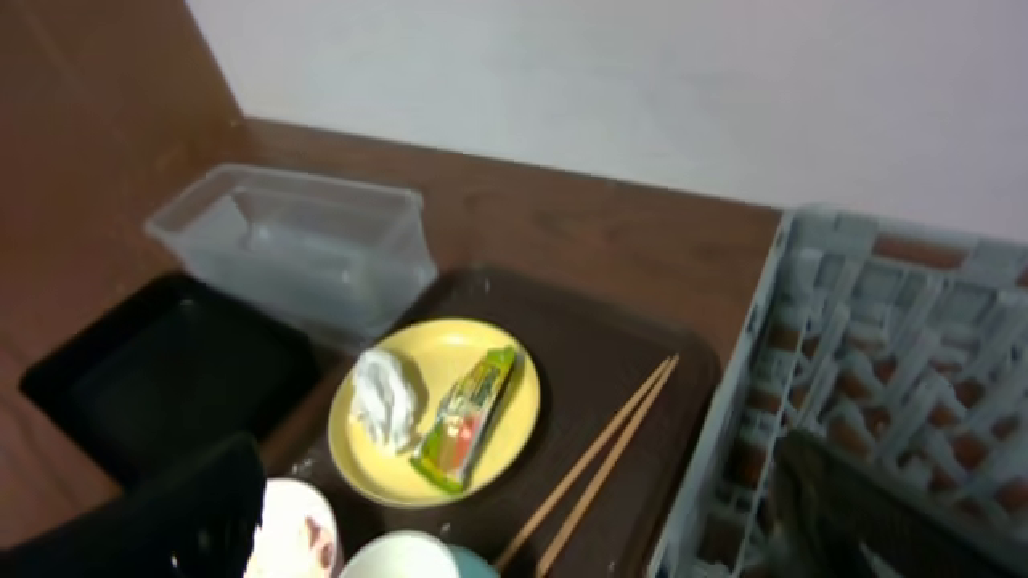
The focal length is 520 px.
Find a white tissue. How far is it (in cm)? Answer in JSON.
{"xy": [383, 392], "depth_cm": 46.0}
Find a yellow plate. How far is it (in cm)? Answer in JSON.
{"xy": [440, 345], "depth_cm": 51.6}
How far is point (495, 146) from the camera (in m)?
0.749
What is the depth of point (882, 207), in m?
0.539
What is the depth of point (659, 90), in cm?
57.6
